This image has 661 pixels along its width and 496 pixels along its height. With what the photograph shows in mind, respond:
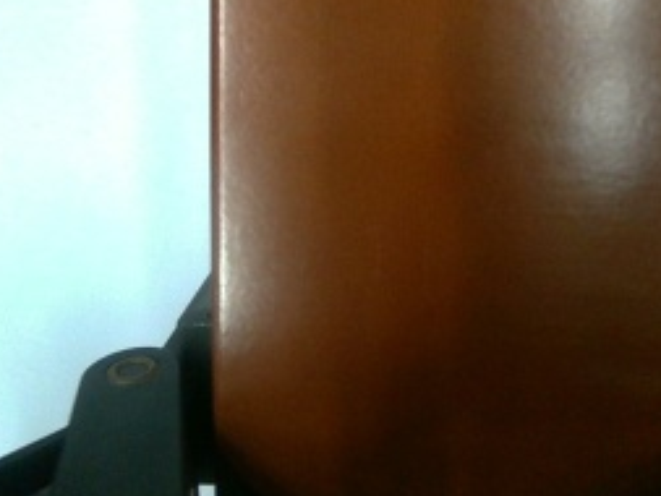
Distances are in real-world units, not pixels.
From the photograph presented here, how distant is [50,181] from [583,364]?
0.759 feet

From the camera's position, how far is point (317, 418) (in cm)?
7.1

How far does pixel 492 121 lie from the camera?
0.209 feet

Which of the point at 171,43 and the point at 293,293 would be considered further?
the point at 171,43

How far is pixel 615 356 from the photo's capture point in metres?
0.067

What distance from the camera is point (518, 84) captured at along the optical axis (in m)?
0.063

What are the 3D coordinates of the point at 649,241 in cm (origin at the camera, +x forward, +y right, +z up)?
(6.4, 3.8, 0.1)

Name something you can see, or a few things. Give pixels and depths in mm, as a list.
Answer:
- brown box [474, 246]: 66 mm

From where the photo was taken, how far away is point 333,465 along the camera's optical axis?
2.83 inches

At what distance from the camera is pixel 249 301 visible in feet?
0.230

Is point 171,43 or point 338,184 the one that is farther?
point 171,43

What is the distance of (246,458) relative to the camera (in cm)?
7.3

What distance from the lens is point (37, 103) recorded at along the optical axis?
237 millimetres

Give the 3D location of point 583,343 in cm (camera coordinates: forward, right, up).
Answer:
(6.7, 3.1, -1.2)

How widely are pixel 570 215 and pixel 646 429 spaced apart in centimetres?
2.9

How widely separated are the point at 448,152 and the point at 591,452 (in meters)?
0.041

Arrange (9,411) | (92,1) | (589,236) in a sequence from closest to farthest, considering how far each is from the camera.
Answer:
(589,236) < (92,1) < (9,411)

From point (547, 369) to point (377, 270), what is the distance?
0.079ft
